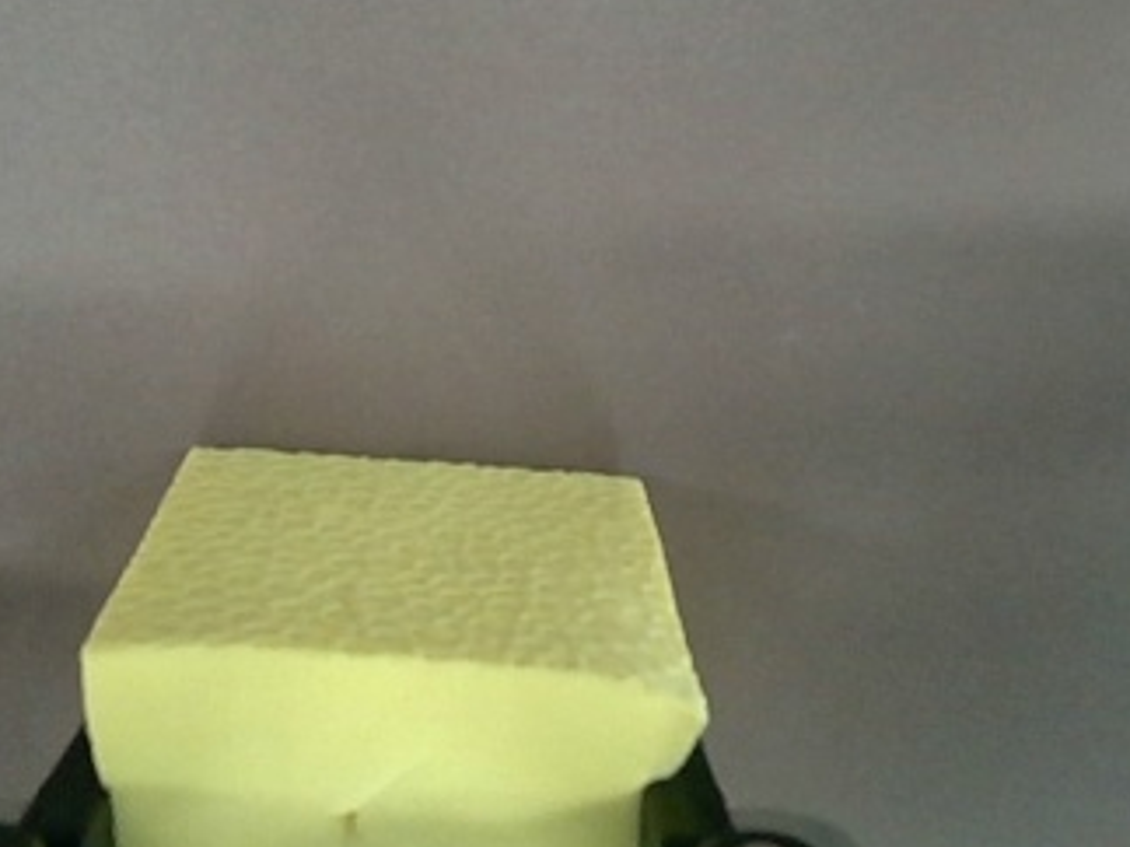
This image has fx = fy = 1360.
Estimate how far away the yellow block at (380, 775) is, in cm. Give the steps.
Actual size ≈ 5.5 cm
Opposite edges: (103, 775), (673, 775)
Size in pixels = 673 - 103 = 570 px
Depth = focal length * actual size / size in pixels = 1360 * 5.5 / 570 = 13.1 cm
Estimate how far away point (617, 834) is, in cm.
13.3
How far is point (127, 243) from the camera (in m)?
0.175
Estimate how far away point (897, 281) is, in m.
0.181
